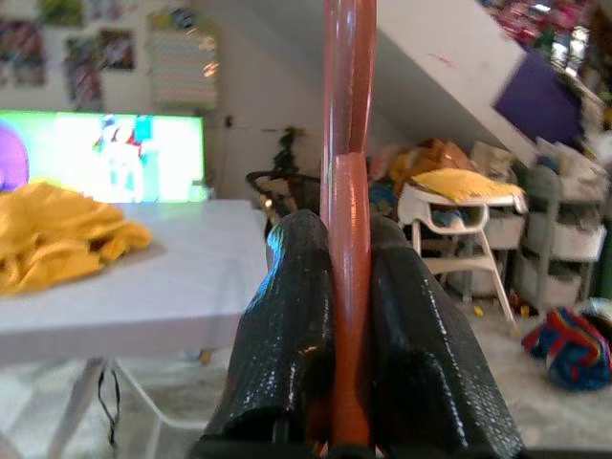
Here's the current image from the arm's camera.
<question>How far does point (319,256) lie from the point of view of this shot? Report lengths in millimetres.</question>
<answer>74 millimetres</answer>
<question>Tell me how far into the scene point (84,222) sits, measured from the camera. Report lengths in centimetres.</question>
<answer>55.2 centimetres</answer>
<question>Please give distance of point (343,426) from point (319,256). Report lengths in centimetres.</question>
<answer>2.9 centimetres</answer>
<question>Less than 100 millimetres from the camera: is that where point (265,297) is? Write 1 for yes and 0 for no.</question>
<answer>1</answer>
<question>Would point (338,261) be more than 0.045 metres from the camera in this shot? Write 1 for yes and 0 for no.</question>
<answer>1</answer>
